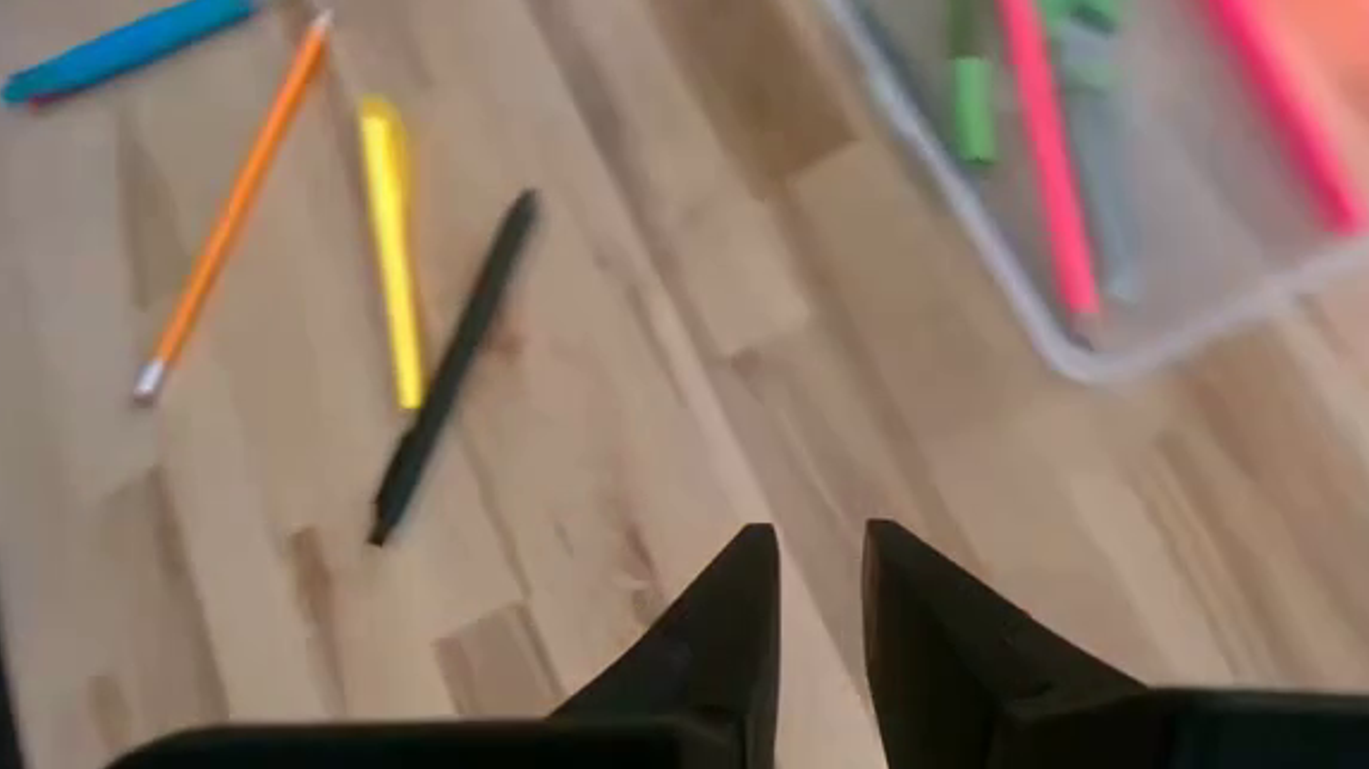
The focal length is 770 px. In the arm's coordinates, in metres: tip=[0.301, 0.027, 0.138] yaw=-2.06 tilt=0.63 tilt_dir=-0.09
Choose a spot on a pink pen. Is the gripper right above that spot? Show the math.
Pink pen: pixel (1026, 68)
Where the gripper would land: (898, 570)
Offset right in the image: about 0.050 m
Offset up in the image: about 0.162 m
Image right, in the arm's axes = (cos(yaw), sin(yaw)) = (cos(-2.06), sin(-2.06)) = (-0.470, -0.883)
Image up, in the arm's axes = (-sin(yaw), cos(yaw)) = (0.883, -0.470)
Move = offset right * image right + offset up * image up = 0.050 * (-0.470, -0.883) + 0.162 * (0.883, -0.470) = (0.120, -0.120) m
Goal = tip + move = (0.301, 0.027) + (0.120, -0.120) = (0.421, -0.093) m
Length of the move = sqrt(0.120^2 + (-0.120)^2) = 0.170 m
Lined up (within 0.02 m)? 0.170 >= 0.02, so no
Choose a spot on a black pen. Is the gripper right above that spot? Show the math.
Black pen: pixel (404, 469)
Where the gripper would land: (898, 570)
Offset right in the image: about -0.177 m
Offset up in the image: about 0.036 m
Image right, in the arm's axes = (cos(yaw), sin(yaw)) = (cos(-2.06), sin(-2.06)) = (-0.470, -0.883)
Image up, in the arm's axes = (-sin(yaw), cos(yaw)) = (0.883, -0.470)
Move = offset right * image right + offset up * image up = -0.177 * (-0.470, -0.883) + 0.036 * (0.883, -0.470) = (0.115, 0.139) m
Goal = tip + move = (0.301, 0.027) + (0.115, 0.139) = (0.416, 0.166) m
Length of the move = sqrt(0.115^2 + 0.139^2) = 0.180 m
Lined up (within 0.02 m)? 0.180 >= 0.02, so no
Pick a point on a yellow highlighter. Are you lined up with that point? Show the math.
Yellow highlighter: pixel (383, 134)
Where the gripper would land: (898, 570)
Offset right in the image: about -0.196 m
Offset up in the image: about 0.173 m
Image right, in the arm's axes = (cos(yaw), sin(yaw)) = (cos(-2.06), sin(-2.06)) = (-0.470, -0.883)
Image up, in the arm's axes = (-sin(yaw), cos(yaw)) = (0.883, -0.470)
Move = offset right * image right + offset up * image up = -0.196 * (-0.470, -0.883) + 0.173 * (0.883, -0.470) = (0.245, 0.092) m
Goal = tip + move = (0.301, 0.027) + (0.245, 0.092) = (0.546, 0.119) m
Length of the move = sqrt(0.245^2 + 0.092^2) = 0.262 m
Lined up (within 0.02 m)? 0.262 >= 0.02, so no
